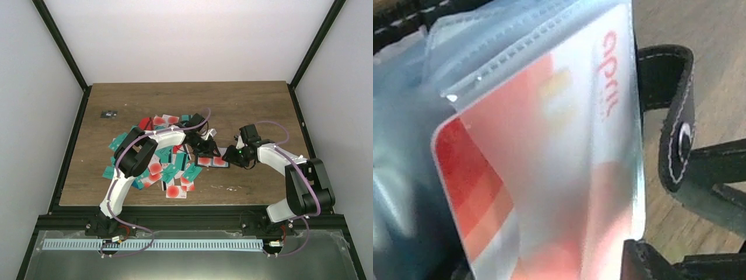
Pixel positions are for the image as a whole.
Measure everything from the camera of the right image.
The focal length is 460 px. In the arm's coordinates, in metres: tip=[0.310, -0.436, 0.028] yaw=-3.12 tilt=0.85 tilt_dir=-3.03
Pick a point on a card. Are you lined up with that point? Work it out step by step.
Card: at (545, 171)
Where the gripper would land, going straight down: (544, 265)
Offset right in the picture ≈ -0.001 m
Offset up in the picture ≈ 0.023 m
Picture right, in the arm's axes = (cos(yaw), sin(yaw)) = (cos(-3.12), sin(-3.12)) = (-1.000, -0.022)
Picture up, in the arm's axes = (-sin(yaw), cos(yaw)) = (0.022, -1.000)
Move = offset right × picture right + offset up × picture up = -0.001 × (-1.000, -0.022) + 0.023 × (0.022, -1.000) = (0.002, -0.023) m
Goal = tip + move = (0.310, -0.436) + (0.002, -0.023) = (0.312, -0.459) m
Length of the move = √(0.002² + (-0.023)²) = 0.023 m
Lined up (within 0.02 m)? 0.023 ≥ 0.02, so no
